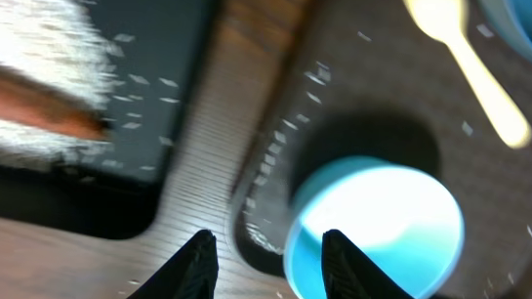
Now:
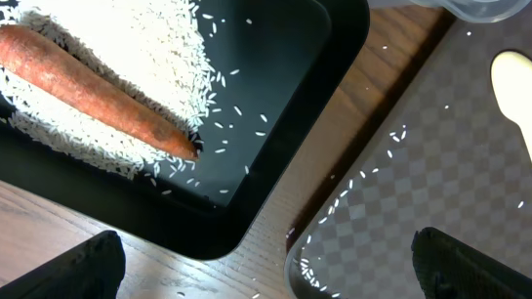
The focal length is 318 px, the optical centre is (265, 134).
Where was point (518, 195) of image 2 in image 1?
[463, 120]
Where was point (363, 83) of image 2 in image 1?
[267, 26]
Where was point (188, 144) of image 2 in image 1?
[91, 123]
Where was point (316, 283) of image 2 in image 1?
[271, 248]
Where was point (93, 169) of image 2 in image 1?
out of view
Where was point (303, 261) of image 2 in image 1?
[251, 227]
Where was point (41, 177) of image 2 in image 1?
out of view
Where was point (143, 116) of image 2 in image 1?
[29, 102]
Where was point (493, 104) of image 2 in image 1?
[411, 23]
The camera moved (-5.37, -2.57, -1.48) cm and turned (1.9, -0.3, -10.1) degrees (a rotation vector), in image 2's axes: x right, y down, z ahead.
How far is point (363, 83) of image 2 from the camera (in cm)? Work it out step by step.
In image 1: (267, 26)
Lens distortion: small
With the camera's turn undone = (267, 26) rotated by (-1.9, 0.3, 10.1) degrees = (286, 40)
Shift in x = 286 - 363 = -77 px
Pixels from centre = 286 - 265 = 21 px
Depth = (focal length · move right - pixels from centre · move ahead) / shift = (318 · (-5.37) - 21 · (-1.48)) / (-77) = (-1707.66 - (-31.08)) / (-77) = -1676.58 / (-77) = 21.8 cm
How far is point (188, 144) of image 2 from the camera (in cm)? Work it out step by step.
In image 1: (91, 123)
Lens distortion: small
With the camera's turn undone = (91, 123) rotated by (-1.9, 0.3, 10.1) degrees = (97, 103)
Shift in x = 97 - 188 = -91 px
Pixels from centre = 97 - 265 = -168 px
Depth = (focal length · move right - pixels from centre · move ahead) / shift = (318 · (-5.37) - (-168) · (-1.48)) / (-91) = (-1707.66 - 248.64) / (-91) = -1956.3 / (-91) = 21.5 cm
